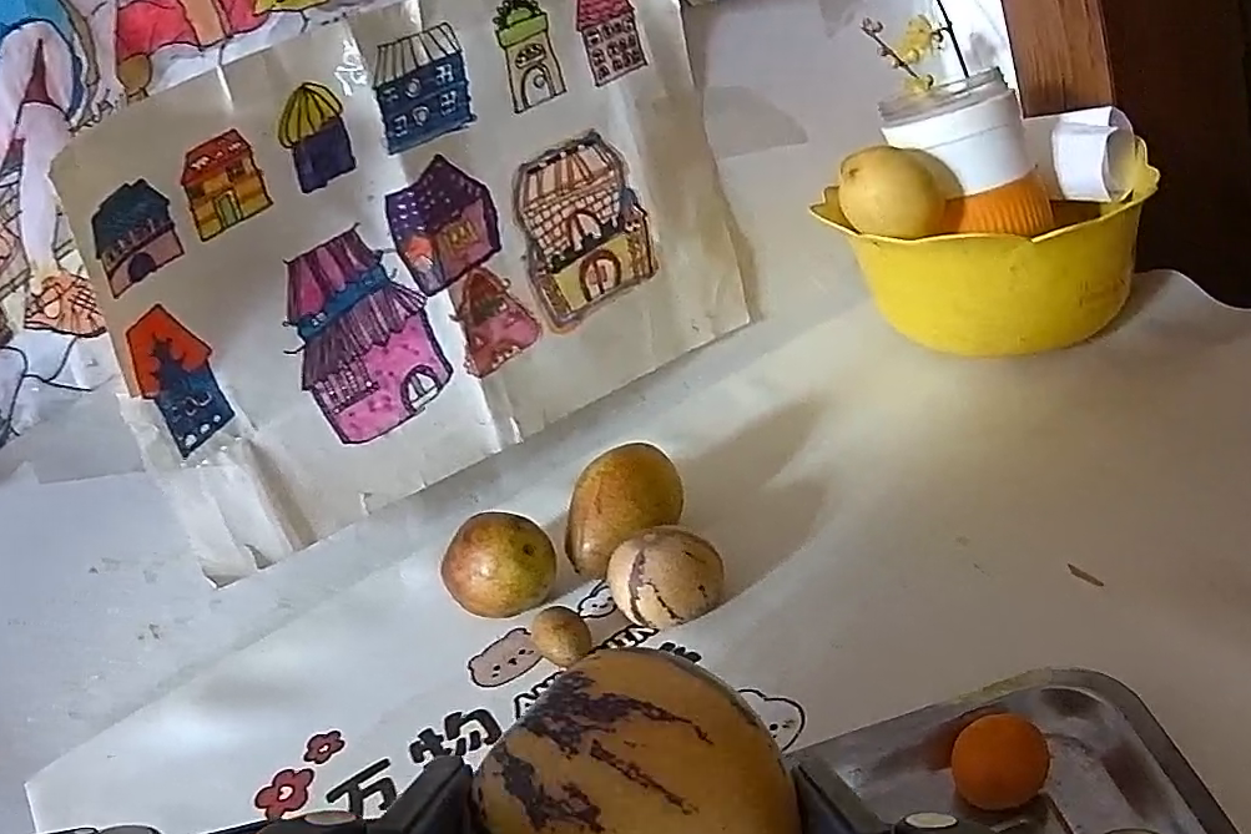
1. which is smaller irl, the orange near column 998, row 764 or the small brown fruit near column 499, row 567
The orange
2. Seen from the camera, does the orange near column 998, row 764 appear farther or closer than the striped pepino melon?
Farther
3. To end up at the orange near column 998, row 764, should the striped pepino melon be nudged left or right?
Right
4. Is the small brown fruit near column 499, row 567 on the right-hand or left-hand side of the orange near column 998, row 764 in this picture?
Left
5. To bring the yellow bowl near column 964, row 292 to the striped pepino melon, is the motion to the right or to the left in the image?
Left
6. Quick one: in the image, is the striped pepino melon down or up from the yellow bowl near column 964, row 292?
Down
